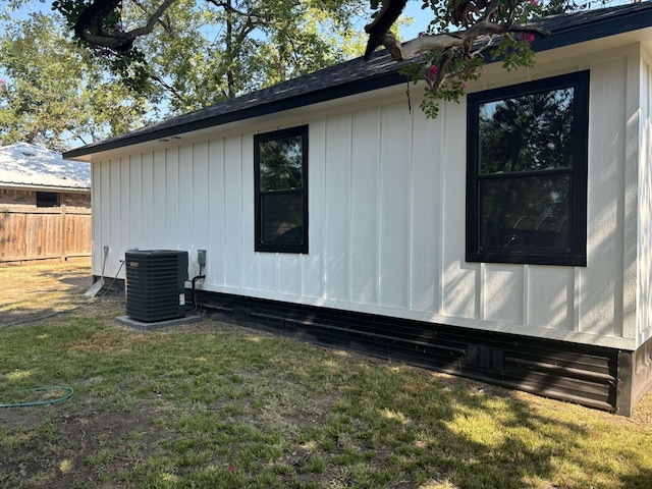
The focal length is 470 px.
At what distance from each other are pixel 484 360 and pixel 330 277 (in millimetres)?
1917

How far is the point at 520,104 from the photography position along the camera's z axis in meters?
3.92

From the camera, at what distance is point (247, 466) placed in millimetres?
2629

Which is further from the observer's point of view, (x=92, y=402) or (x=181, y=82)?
(x=181, y=82)

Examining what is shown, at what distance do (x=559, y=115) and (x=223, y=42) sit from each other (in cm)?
1659

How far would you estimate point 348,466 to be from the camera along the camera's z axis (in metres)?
2.64

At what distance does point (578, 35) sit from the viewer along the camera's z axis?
3.34 meters

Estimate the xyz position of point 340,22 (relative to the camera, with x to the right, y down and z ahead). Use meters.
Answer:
(0.51, -7.69, 16.34)

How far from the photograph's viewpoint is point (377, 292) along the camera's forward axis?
4.90m

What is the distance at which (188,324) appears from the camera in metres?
6.57

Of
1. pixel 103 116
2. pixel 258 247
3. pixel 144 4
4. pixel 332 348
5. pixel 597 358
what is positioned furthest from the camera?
pixel 103 116

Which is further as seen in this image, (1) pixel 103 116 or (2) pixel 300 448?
(1) pixel 103 116

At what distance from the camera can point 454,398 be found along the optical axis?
144 inches

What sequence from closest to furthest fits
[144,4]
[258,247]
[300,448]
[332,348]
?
[300,448], [332,348], [258,247], [144,4]

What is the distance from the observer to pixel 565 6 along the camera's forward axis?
10.3 metres

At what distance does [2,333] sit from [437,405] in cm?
535

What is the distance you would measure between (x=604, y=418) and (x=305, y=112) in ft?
13.7

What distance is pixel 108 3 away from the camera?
12.6ft

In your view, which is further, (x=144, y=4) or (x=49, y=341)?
(x=144, y=4)

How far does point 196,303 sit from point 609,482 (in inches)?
233

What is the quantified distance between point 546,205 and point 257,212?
3.64 meters

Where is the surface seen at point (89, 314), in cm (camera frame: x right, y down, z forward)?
(-365, 107, 725)

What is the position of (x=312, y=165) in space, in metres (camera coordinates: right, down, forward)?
(-0.16, -0.94, 5.61)
